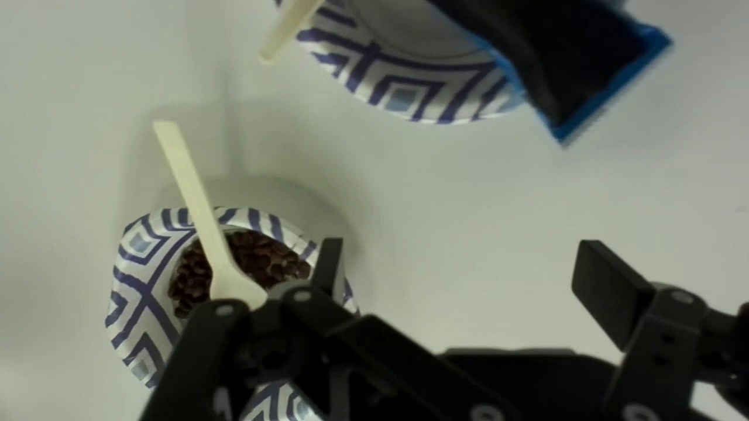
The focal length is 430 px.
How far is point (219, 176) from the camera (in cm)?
24.3
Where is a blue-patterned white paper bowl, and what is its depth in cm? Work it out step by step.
Position in the image: (453, 89)
Edge pixels: (301, 31), (512, 109)
Size in pixels = √((512 − 301)² + (109 − 31)²) = 225 px
Real size ≈ 9.4 cm
Depth = focal length × real size ÷ size in pixels = 430 × 9.4 ÷ 225 = 18.0 cm
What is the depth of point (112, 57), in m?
0.222
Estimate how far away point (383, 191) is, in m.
0.237
